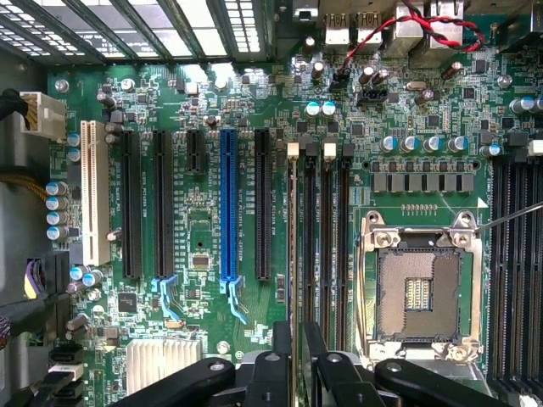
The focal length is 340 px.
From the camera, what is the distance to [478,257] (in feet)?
0.669

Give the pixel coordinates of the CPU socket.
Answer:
(419, 293)

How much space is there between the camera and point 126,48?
0.618ft

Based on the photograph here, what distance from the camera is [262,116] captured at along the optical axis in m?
0.206

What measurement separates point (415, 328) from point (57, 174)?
245 millimetres

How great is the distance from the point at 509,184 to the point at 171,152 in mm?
208

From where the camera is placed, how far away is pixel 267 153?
0.199 metres

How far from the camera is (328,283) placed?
20.7 cm

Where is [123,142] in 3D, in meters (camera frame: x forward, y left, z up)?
(0.200, 0.089, 0.039)

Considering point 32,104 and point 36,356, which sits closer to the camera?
point 32,104

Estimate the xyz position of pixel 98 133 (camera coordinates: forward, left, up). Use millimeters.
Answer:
(196, 102, 44)

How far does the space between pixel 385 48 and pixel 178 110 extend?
0.129m

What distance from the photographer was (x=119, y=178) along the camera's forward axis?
21.0 centimetres

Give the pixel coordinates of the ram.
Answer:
(293,246)

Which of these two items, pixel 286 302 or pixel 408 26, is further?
pixel 286 302

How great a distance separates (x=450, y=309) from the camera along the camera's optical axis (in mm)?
205

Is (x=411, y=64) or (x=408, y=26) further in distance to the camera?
(x=411, y=64)

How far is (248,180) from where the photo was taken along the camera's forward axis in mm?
208

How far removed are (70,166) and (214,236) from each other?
0.100m
